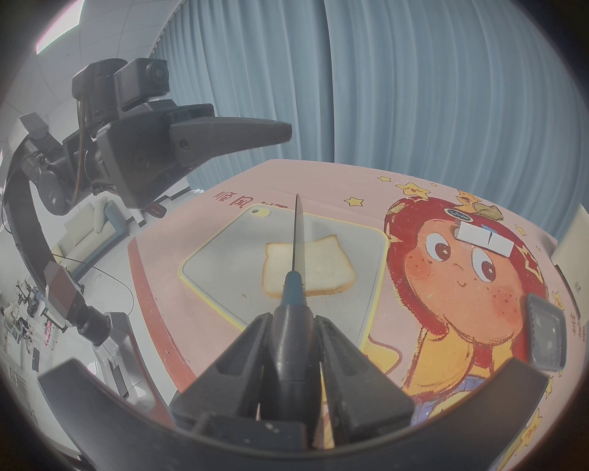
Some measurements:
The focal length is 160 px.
Q1. Of pixel (x=357, y=152) and pixel (x=243, y=106), which lies nearer to the camera?
[A] pixel (x=243, y=106)
[B] pixel (x=357, y=152)
A1. [B] pixel (x=357, y=152)

Q2. In three-dimensional space, how far apart are pixel (x=165, y=136) and pixel (x=243, y=106)?
[A] 113.0 inches
[B] 56.9 inches
A2. [B] 56.9 inches

Q3. Please report the distance between the lens and pixel (x=322, y=245).
[A] 7.6 inches
[B] 14.2 inches
A3. [A] 7.6 inches

Q4. In terms of depth, which comes first from the camera: pixel (x=222, y=269) or pixel (x=165, y=136)?
[A] pixel (x=165, y=136)
[B] pixel (x=222, y=269)
A4. [A] pixel (x=165, y=136)

